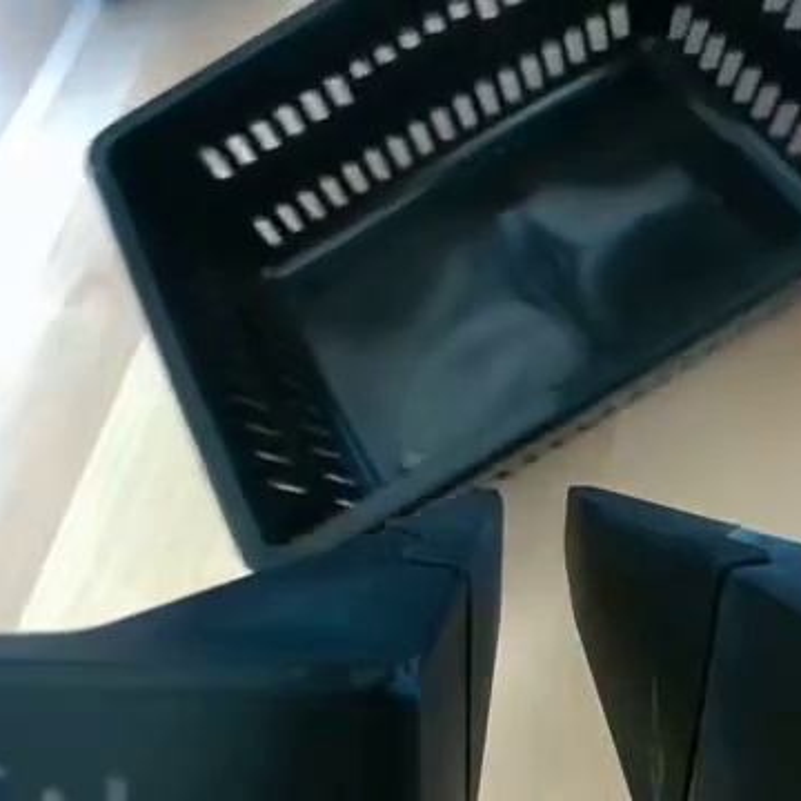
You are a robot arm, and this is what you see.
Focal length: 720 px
- the black basket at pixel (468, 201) above/below tool axis (wrist cam): Up: 4.0 cm
- lateral correction for the black basket: Left: 0.9 cm
- the black basket forward offset from fingertips along the tool axis: 12.3 cm
